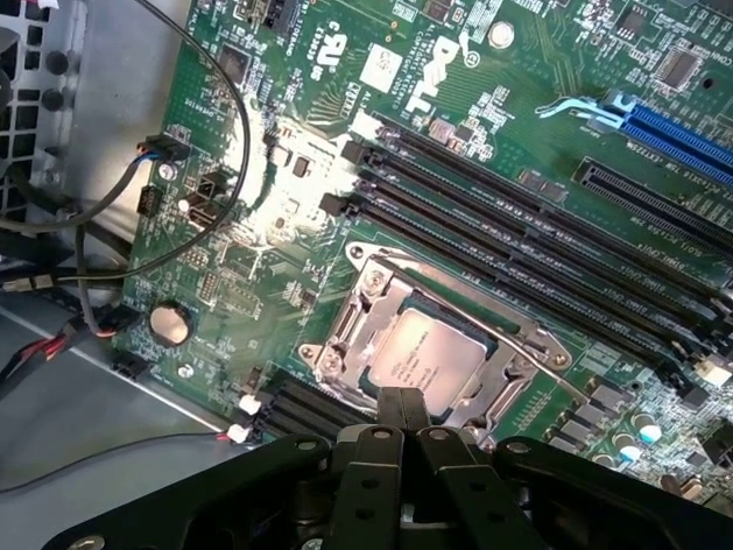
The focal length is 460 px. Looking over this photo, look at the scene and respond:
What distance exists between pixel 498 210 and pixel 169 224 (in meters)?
0.14

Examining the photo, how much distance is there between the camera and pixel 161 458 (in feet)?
0.69

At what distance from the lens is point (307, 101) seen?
17.5 cm

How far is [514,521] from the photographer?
74 millimetres

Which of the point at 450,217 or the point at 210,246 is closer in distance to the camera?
the point at 450,217

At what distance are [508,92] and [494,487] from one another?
5.09 inches

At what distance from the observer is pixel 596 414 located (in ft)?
0.61

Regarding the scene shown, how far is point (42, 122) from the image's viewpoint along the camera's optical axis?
0.21 meters

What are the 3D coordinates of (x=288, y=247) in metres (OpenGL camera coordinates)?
(-0.034, 0.012, -0.198)

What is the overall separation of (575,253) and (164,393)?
0.21 meters

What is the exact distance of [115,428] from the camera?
21.2cm

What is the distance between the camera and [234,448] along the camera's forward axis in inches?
9.09

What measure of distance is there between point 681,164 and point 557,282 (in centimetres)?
5.6

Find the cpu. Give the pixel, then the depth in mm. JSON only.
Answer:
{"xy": [425, 354], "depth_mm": 193}

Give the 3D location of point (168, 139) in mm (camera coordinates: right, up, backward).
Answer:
(-82, 56, -189)

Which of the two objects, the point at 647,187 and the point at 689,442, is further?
the point at 689,442

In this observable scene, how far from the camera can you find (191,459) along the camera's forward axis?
0.709 feet

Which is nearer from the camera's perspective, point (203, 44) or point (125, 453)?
point (203, 44)

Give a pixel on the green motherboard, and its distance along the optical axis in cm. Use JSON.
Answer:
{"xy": [284, 204], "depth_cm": 19.1}
